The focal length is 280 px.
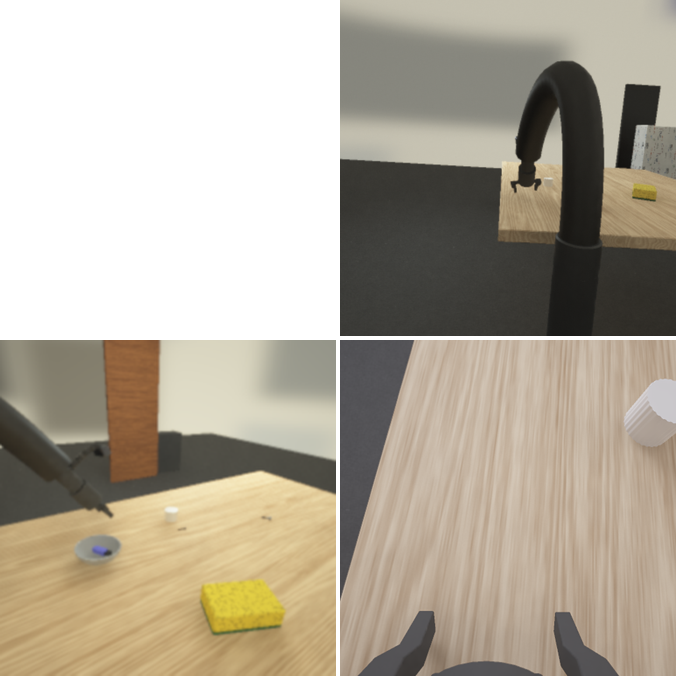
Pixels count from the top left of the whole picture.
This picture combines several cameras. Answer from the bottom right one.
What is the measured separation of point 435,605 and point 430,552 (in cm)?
3.0

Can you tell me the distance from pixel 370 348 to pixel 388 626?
113.1cm

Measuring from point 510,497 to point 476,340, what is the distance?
133mm

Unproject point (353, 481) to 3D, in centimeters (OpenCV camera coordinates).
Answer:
(-46.2, -7.8, 83.3)

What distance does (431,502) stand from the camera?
0.571 feet

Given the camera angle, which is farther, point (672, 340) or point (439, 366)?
point (672, 340)

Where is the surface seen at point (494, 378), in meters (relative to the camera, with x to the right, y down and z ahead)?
(-0.010, -0.099, 0.211)

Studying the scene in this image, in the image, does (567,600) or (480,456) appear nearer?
(567,600)

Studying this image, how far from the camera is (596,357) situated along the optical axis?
0.231 metres

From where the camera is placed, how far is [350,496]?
0.819m

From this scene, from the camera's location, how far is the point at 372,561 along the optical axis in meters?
0.159

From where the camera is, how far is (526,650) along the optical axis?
0.508ft

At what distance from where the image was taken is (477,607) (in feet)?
0.520

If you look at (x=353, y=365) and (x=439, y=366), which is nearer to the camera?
(x=439, y=366)

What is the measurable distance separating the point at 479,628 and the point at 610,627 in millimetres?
78

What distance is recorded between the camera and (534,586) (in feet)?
0.546

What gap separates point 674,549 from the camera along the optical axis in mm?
186
